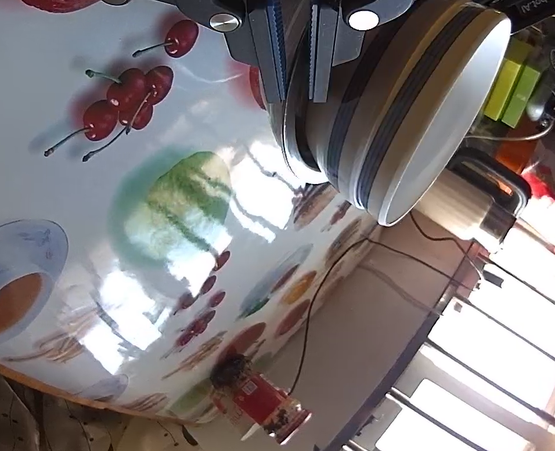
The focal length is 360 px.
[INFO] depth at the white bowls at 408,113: 10.5 cm
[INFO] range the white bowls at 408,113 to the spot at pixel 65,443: 53.1 cm
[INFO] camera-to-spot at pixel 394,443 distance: 66.3 cm
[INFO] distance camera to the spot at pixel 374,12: 6.9 cm
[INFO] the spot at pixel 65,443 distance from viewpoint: 35.1 cm
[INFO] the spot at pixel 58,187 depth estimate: 13.9 cm
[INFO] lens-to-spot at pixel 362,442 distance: 63.3 cm
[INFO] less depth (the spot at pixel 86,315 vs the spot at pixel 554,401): the spot at pixel 86,315
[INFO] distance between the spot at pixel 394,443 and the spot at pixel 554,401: 44.8 cm
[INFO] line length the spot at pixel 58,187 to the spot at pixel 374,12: 14.3 cm
